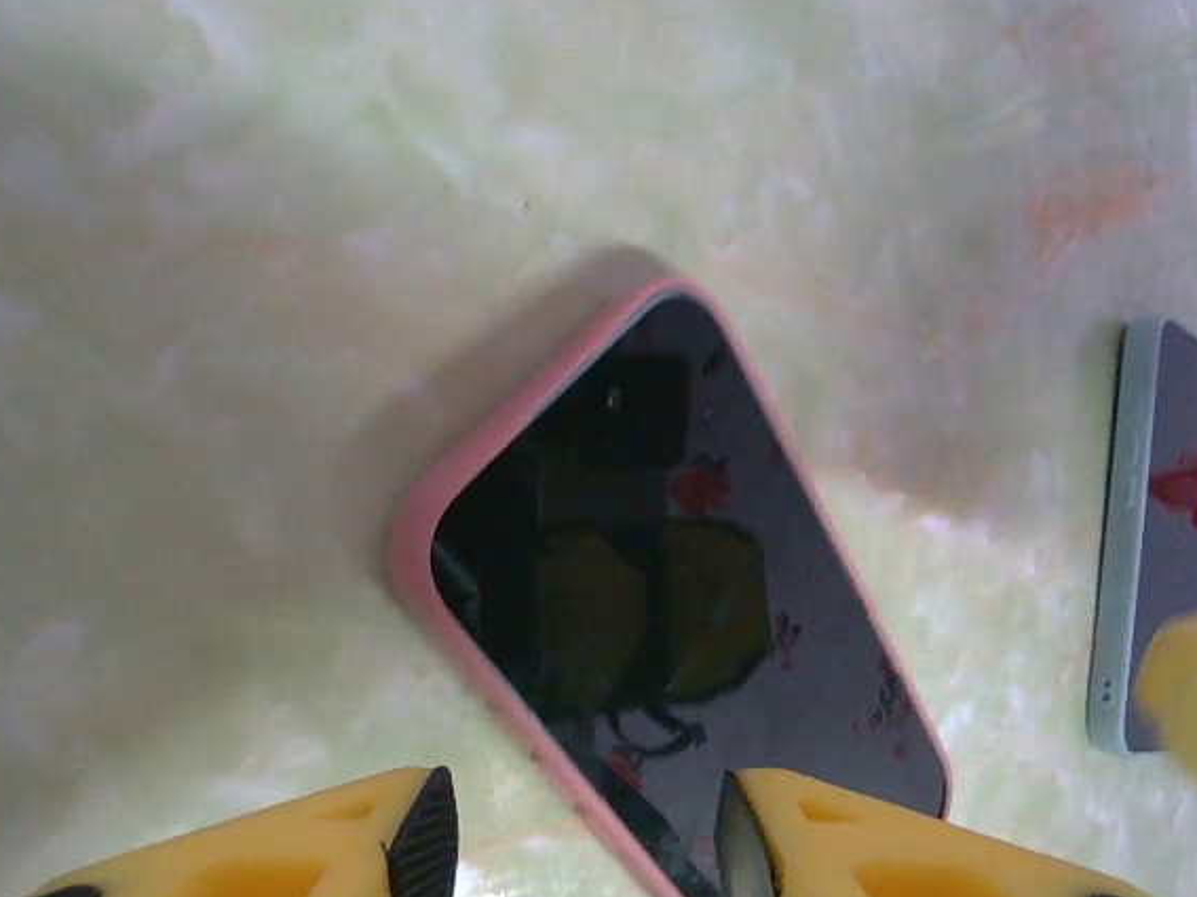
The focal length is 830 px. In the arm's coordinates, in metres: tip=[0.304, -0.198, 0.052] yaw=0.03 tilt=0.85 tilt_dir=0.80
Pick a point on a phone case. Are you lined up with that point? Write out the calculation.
Phone case: at (404, 558)
Where the gripper would land, going straight down: (429, 700)
Gap right in the picture ≈ -0.007 m
Gap up in the picture ≈ 0.022 m
Picture right, in the arm's axes = (cos(yaw), sin(yaw)) = (cos(0.03), sin(0.03)) = (1.000, 0.030)
Picture up, in the arm's axes = (-sin(yaw), cos(yaw)) = (-0.030, 1.000)
Move = gap right * picture right + gap up * picture up = -0.007 * (1.000, 0.030) + 0.022 * (-0.030, 1.000) = (-0.008, 0.022) m
Goal = tip + move = (0.304, -0.198) + (-0.008, 0.022) = (0.296, -0.176) m
Length of the move = sqrt((-0.008)^2 + 0.022^2) = 0.023 m
Lined up (within 0.02 m)? 0.023 >= 0.02, so no
